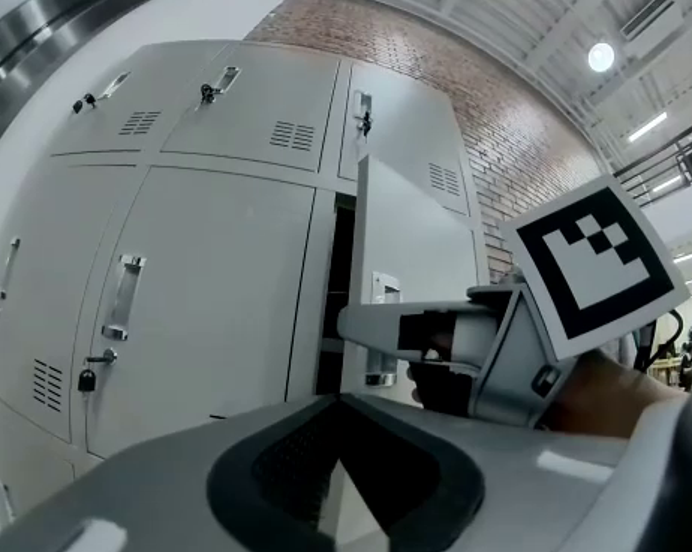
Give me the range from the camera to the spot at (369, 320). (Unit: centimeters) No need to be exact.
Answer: 13cm
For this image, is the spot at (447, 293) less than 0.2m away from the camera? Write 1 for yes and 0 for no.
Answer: 0
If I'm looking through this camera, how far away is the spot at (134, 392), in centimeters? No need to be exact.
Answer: 18cm
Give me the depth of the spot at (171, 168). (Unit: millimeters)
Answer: 267mm
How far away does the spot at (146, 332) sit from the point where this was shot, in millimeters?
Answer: 205mm
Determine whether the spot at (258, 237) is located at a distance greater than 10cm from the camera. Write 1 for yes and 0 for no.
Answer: 1
